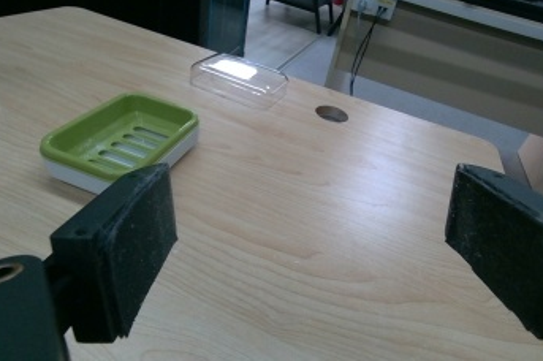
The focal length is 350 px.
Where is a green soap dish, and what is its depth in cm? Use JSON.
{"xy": [135, 133], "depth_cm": 36.4}
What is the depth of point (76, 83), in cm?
44.1
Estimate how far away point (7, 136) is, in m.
0.334
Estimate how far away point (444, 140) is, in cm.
51.6
